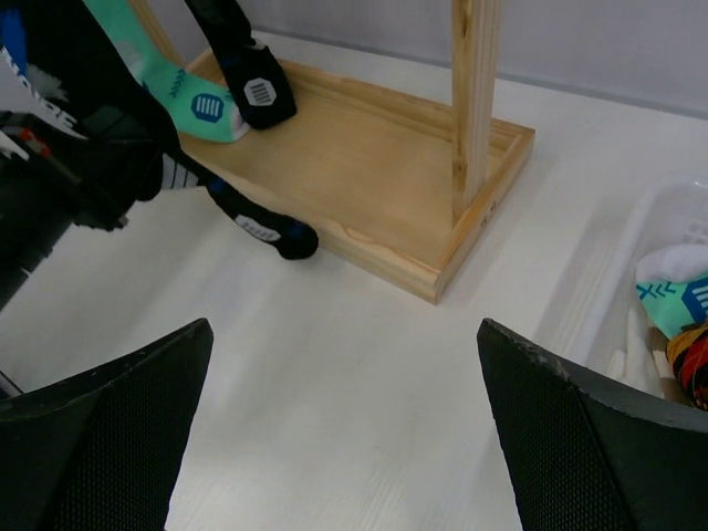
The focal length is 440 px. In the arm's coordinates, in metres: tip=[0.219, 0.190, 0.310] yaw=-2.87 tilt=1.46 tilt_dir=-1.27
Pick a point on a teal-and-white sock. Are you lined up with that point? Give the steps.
Teal-and-white sock: pixel (677, 298)
Where the gripper would land, going straight down: (410, 470)
Gap right in the image ≈ 0.254 m
Gap up in the image ≈ 0.129 m
Image right, in the arm's axes = (cos(yaw), sin(yaw)) = (cos(-2.87), sin(-2.87)) = (-0.963, -0.268)
Image up, in the arm's axes = (-sin(yaw), cos(yaw)) = (0.268, -0.963)
Move = gap right × image right + gap up × image up = 0.254 × (-0.963, -0.268) + 0.129 × (0.268, -0.963) = (-0.210, -0.192) m
Goal = tip + move = (0.219, 0.190) + (-0.210, -0.192) = (0.009, -0.002) m
Length of the move = √((-0.210)² + (-0.192)²) = 0.285 m
Lined up (within 0.02 m)? 0.285 ≥ 0.02, so no
